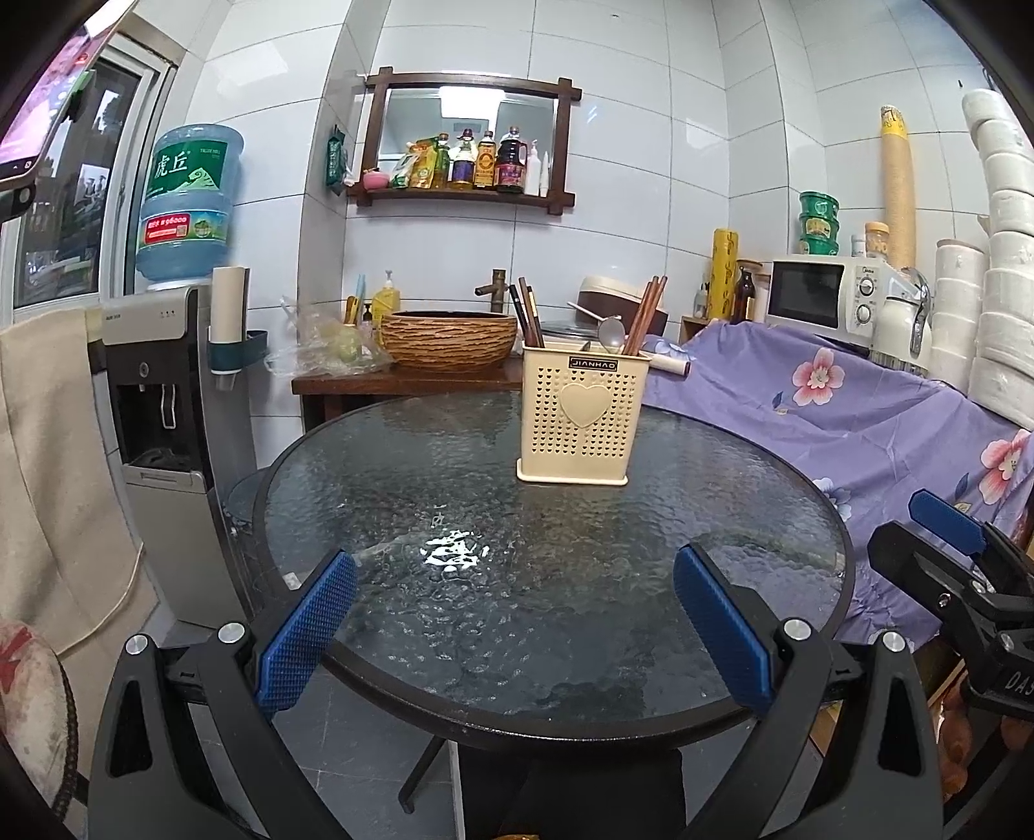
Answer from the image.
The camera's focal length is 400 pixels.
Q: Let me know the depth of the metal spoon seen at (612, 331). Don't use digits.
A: eighteen inches
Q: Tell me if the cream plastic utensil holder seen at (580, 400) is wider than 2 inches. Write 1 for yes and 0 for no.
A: 1
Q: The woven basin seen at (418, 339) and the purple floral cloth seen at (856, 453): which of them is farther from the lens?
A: the woven basin
